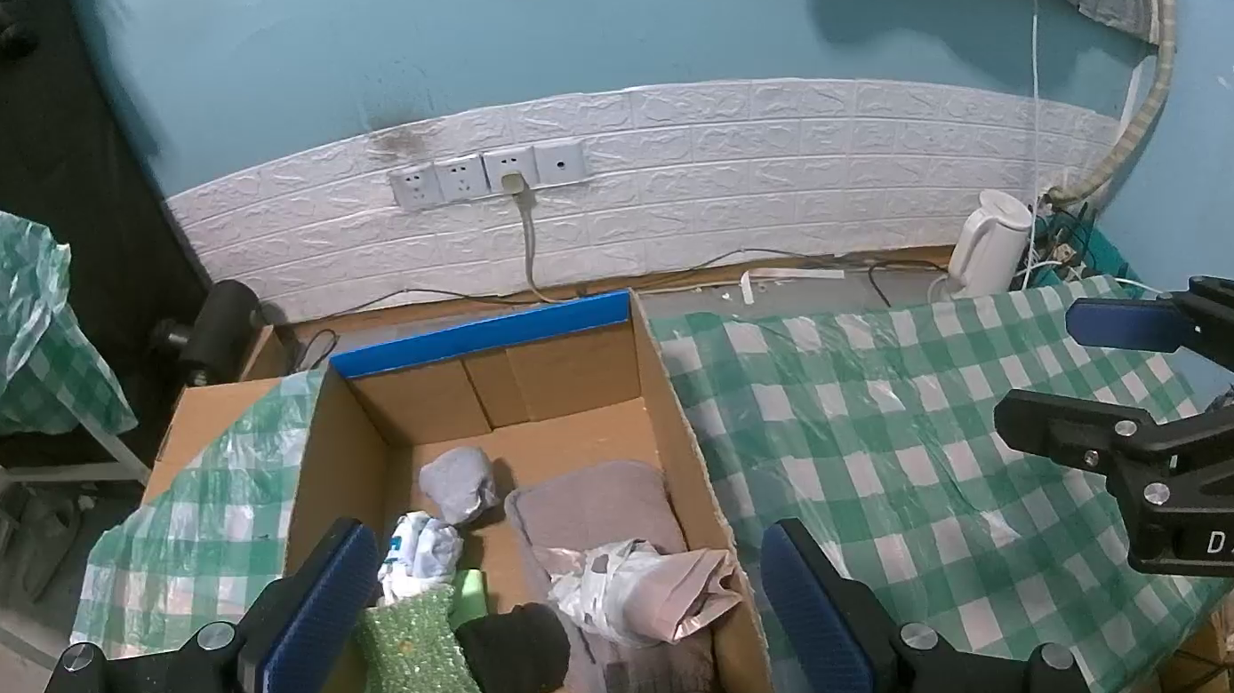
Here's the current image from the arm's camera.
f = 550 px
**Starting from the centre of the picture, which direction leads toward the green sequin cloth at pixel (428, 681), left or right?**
left

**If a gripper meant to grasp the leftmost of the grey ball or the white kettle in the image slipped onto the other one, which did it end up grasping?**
the white kettle

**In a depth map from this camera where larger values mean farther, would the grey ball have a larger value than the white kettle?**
no

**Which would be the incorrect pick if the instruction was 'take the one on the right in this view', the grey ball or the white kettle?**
the grey ball

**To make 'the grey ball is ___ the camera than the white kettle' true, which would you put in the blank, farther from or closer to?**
closer to

